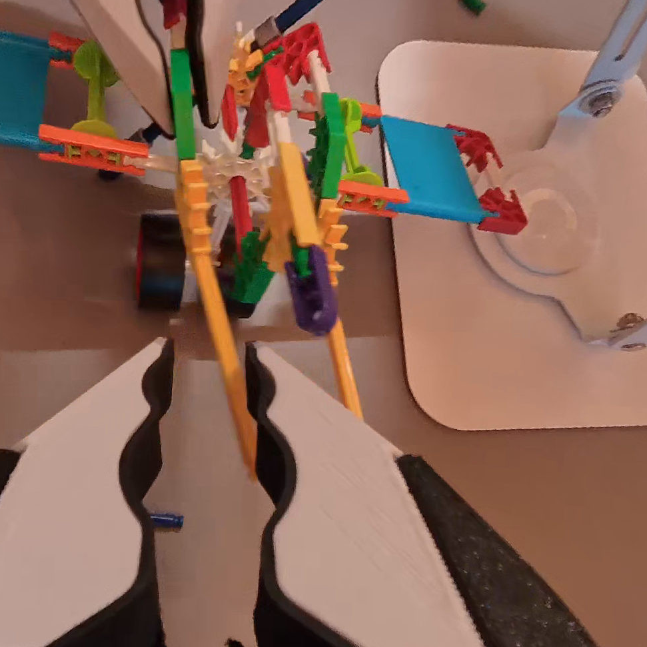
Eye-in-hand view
<question>How far into the scene is the point at x=640, y=234, counting from the camera?
[a] 19.4 cm
[b] 35.9 cm</question>
<answer>[b] 35.9 cm</answer>
<question>Which is the closer of the two, the point at x=252, y=595 or the point at x=614, y=120?
[a] the point at x=614, y=120
[b] the point at x=252, y=595</question>
<answer>[b] the point at x=252, y=595</answer>
<question>How much distance separates the camera from the point at x=242, y=646?
[a] 6.3 cm
[b] 22.5 cm
[c] 11.9 cm</question>
<answer>[b] 22.5 cm</answer>
<question>Roughly how far is the point at x=31, y=552 from the point at x=640, y=234 in the actual scene?
[a] 37.1 cm
[b] 18.2 cm</question>
<answer>[a] 37.1 cm</answer>
<question>The point at x=229, y=469 is how far from the camera?
[a] 16.7 cm
[b] 24.9 cm</question>
<answer>[b] 24.9 cm</answer>
